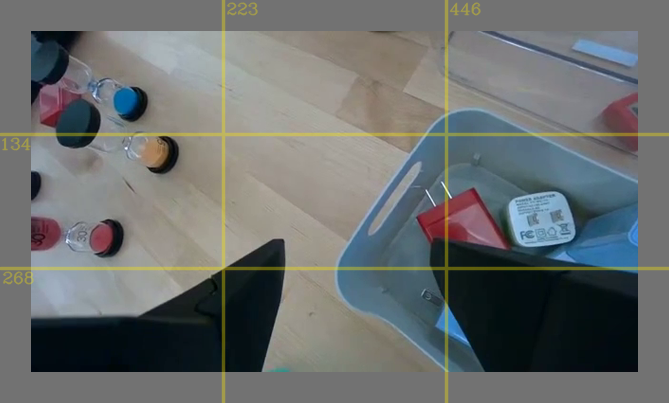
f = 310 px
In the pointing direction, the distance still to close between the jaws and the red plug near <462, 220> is 0.10 metres.
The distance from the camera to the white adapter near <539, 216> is 0.19 metres.
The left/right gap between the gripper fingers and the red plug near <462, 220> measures 0.08 metres to the right.
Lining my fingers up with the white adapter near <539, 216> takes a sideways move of 0.12 metres to the right.
